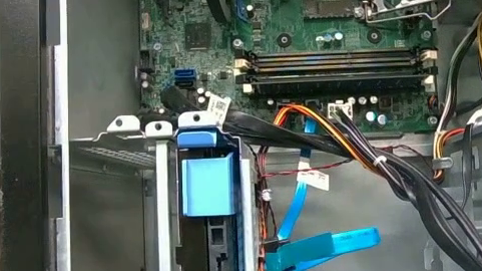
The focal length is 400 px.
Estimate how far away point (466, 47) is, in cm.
31.8
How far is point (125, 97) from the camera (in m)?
0.288
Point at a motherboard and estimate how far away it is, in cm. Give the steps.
Pixel: (254, 21)
Edge pixels: (141, 33), (434, 33)
Span in pixels = 434 - 141 = 293 px
True span ~ 24.3 cm
Depth = focal length * true span / span in pixels = 400 * 24.3 / 293 = 33.2 cm
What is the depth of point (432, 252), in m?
0.277
